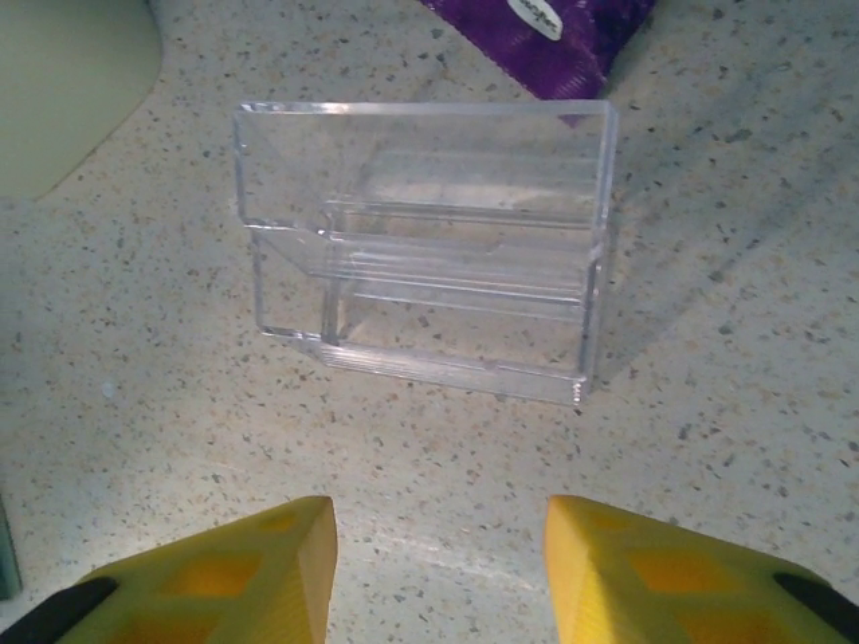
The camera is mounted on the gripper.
you're the gripper. is the purple snack packet at (556,46) less than 30 cm from your fingertips?
[A] No
[B] Yes
[B] Yes
